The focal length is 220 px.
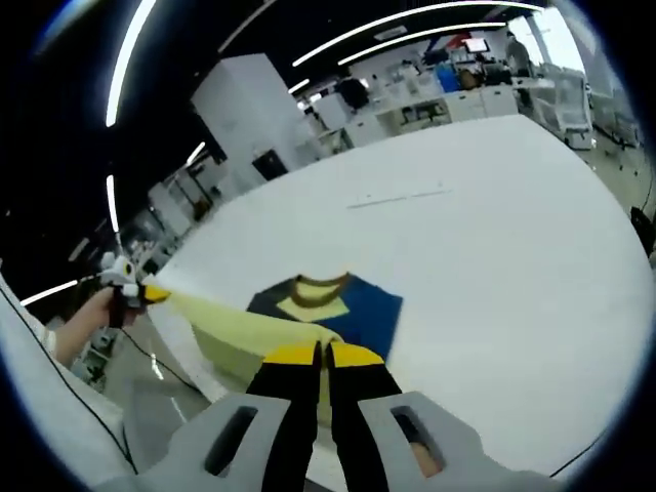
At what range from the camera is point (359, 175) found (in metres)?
0.751

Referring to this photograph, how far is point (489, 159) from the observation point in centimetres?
43.3

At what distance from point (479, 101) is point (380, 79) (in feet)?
18.883

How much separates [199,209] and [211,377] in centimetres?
744.0

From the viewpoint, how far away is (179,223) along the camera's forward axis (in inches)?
233.55

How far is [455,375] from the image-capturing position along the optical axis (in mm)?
178

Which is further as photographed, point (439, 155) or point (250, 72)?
point (250, 72)

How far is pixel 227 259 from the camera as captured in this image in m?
0.768

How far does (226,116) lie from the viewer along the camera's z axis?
261.3cm

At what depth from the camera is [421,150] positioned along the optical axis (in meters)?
0.673

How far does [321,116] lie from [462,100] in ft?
5.273

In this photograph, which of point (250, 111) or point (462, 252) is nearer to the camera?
point (462, 252)

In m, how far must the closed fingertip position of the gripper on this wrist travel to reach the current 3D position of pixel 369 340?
0.165

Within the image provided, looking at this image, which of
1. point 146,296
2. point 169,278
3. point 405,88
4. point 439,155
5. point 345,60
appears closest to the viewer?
point 146,296

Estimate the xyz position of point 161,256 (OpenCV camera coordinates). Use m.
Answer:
(-4.431, 0.270, 4.722)

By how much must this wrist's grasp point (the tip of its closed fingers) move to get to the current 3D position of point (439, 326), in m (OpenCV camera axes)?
(0.135, 0.046, 0.109)

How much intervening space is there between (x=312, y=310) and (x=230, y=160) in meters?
3.582

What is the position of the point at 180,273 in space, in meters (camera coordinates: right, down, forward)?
(-0.808, 0.148, 1.031)

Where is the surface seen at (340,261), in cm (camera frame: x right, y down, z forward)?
(3.3, 3.0, 43.8)

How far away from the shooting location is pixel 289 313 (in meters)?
0.383

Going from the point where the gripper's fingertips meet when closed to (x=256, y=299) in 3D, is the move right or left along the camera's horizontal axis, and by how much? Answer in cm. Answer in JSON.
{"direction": "left", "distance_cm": 16.5}

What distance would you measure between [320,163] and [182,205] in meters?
6.847

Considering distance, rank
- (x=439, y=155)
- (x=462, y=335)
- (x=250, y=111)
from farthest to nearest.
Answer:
(x=250, y=111), (x=439, y=155), (x=462, y=335)

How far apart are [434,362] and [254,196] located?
1.422m

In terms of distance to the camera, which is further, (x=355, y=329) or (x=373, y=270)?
(x=373, y=270)

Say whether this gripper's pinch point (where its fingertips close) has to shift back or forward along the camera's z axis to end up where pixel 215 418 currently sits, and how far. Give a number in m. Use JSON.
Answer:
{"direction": "back", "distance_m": 0.080}

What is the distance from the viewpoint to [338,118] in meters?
2.220
